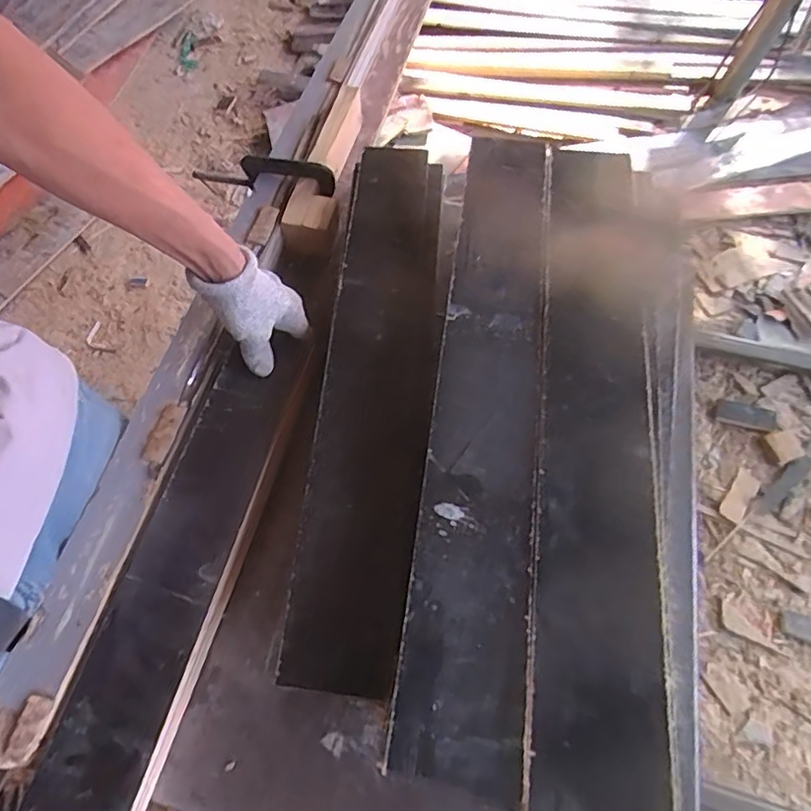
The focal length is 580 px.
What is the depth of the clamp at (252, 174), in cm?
77.3
